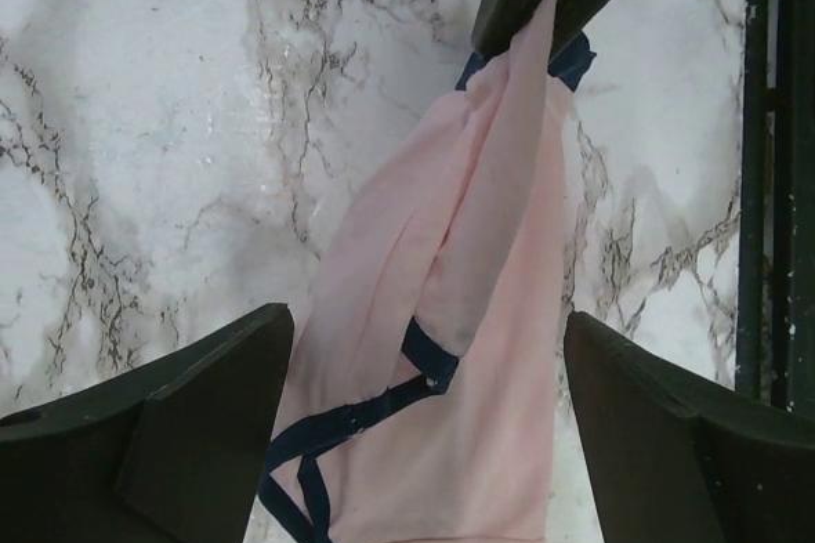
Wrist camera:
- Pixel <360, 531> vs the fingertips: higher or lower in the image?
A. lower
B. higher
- A
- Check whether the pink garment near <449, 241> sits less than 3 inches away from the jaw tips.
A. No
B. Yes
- B
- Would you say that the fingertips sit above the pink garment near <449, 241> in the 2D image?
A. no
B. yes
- A
